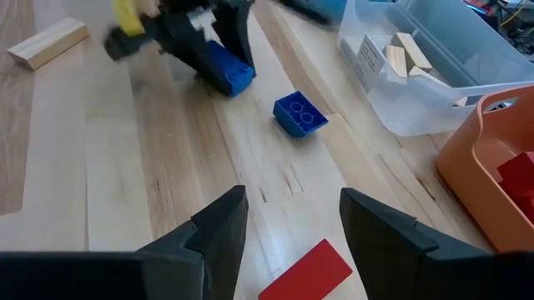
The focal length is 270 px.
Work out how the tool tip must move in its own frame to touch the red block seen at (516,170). right: 209 mm; down: 44 mm; forward: 125 mm
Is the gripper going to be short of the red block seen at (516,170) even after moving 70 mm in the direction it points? yes
